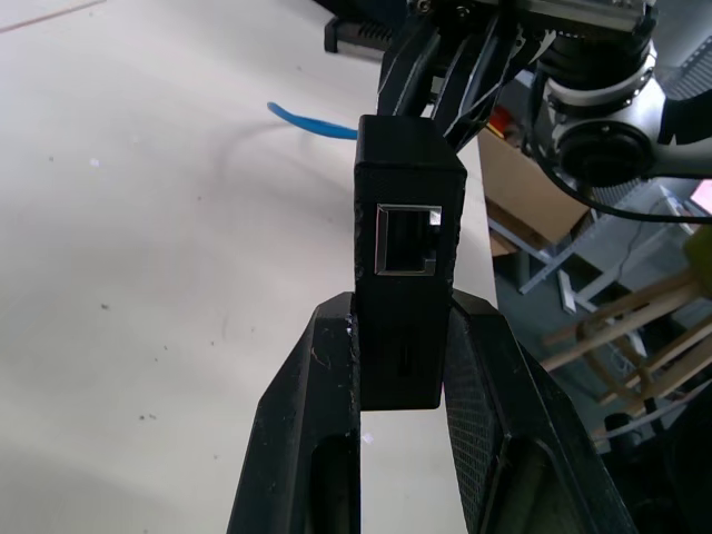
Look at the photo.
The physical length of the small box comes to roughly 7cm.
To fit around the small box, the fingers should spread 2cm.
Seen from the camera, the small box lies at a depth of 9cm.
